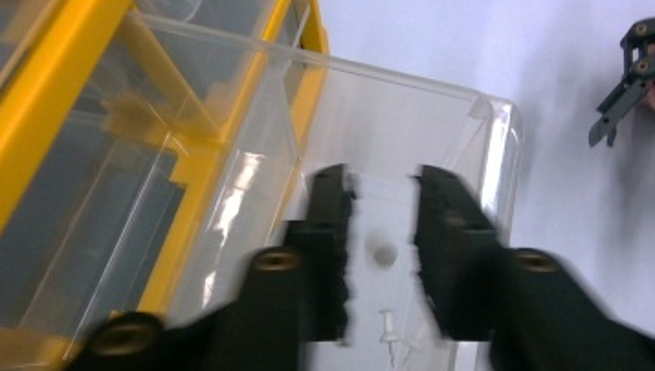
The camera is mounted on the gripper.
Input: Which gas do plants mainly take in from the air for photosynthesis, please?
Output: Carbon dioxide
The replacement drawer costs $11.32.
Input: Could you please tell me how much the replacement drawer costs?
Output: The replacement drawer costs $11.32.
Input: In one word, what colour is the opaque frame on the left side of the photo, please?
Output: Yellow
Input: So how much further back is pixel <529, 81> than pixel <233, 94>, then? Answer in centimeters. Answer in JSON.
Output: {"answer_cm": 17.6}
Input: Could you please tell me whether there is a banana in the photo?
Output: No, there is no banana in the photo.
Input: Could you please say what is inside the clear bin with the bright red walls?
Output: The bin's walls are colourless and see-through rather than red, and a small push pin is visible inside it.
